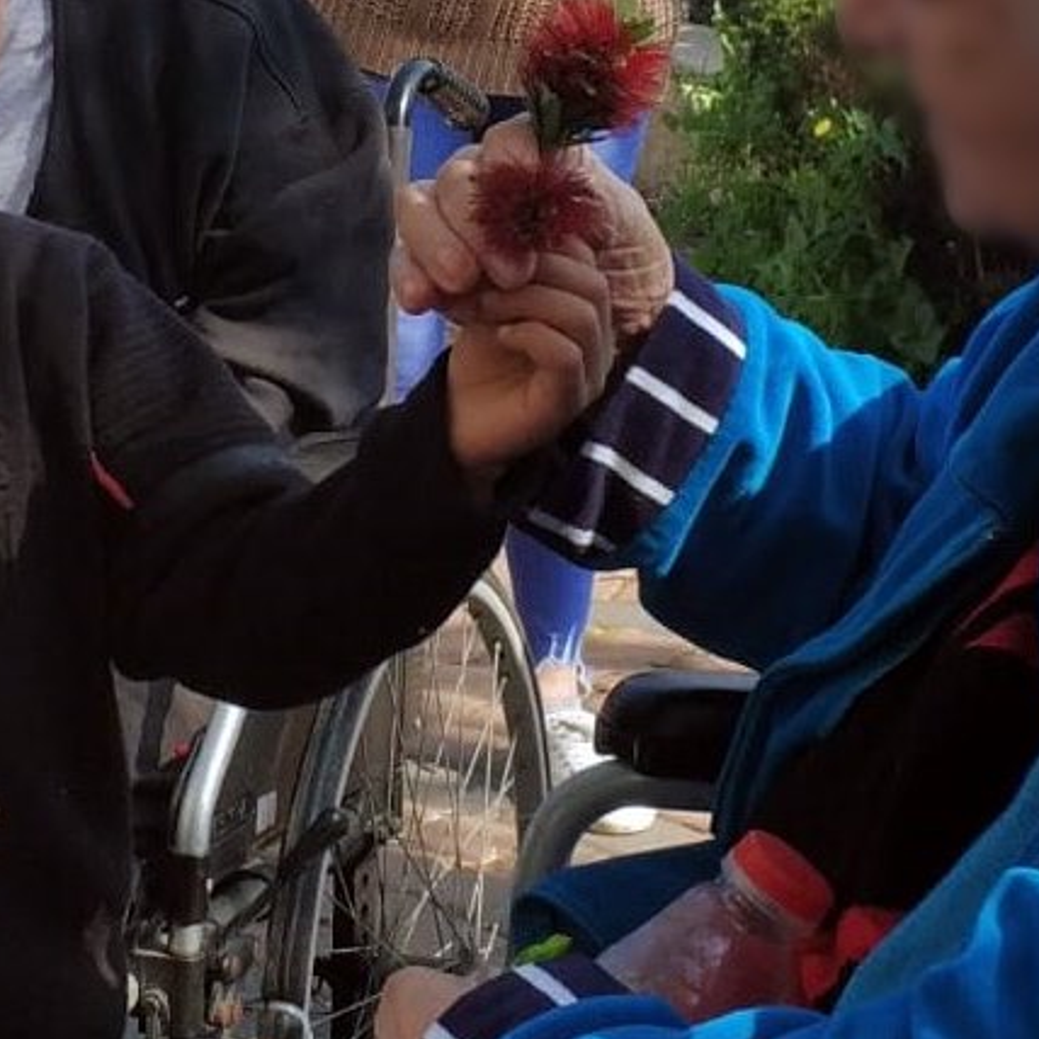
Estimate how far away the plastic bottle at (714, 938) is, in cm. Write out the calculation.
Endpoints: (630, 991), (797, 852)
Real size ≈ 13.1 cm
Size in the image = √((797 − 630)² + (991 − 852)²) = 217 px
Focal length ≈ 2430 px
Depth = focal length × real size / size in the image = 2430 × 13.1 / 217 = 146.7 cm
